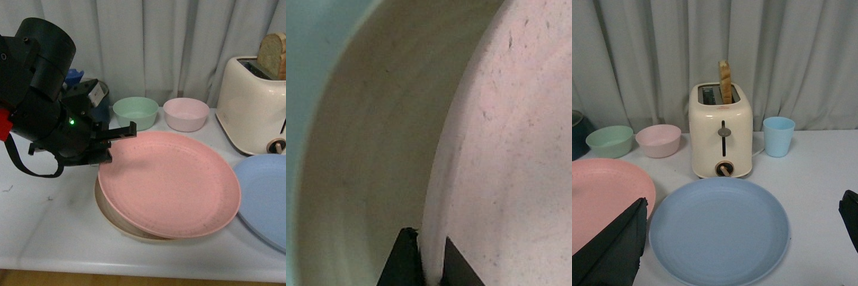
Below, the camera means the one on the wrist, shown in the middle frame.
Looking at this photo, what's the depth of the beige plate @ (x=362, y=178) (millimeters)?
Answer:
Approximately 157 mm
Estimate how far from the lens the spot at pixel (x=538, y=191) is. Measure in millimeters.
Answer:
Approximately 134 mm
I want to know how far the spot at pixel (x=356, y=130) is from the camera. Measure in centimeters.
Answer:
Approximately 15.6 cm
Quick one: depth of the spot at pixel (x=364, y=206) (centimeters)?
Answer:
Approximately 15.7 cm
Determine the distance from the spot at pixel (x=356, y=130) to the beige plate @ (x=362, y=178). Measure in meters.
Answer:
Approximately 0.017 m
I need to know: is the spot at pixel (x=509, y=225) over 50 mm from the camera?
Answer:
Yep
